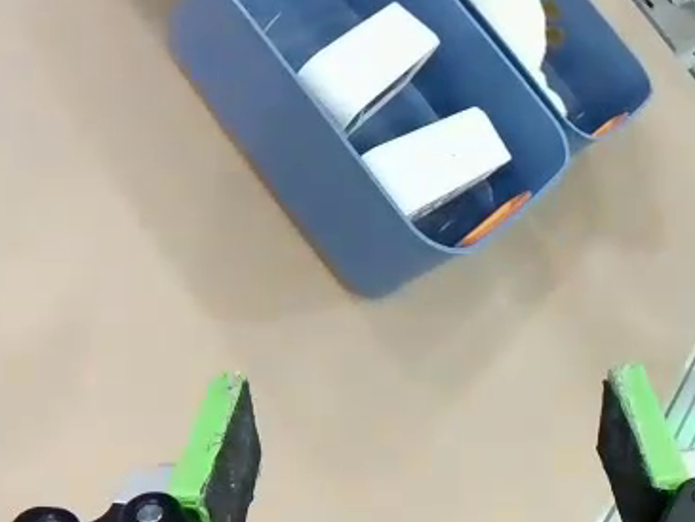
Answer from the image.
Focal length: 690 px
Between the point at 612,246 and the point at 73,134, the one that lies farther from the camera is the point at 612,246.
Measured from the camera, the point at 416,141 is 17.3 inches away.
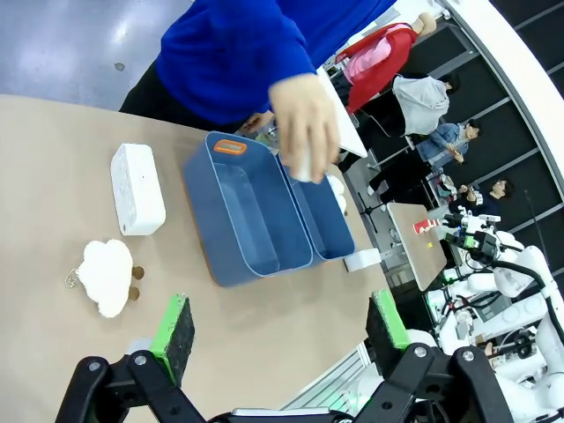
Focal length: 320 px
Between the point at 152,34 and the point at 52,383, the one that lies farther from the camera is the point at 152,34.
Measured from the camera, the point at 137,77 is 68.1 inches away.
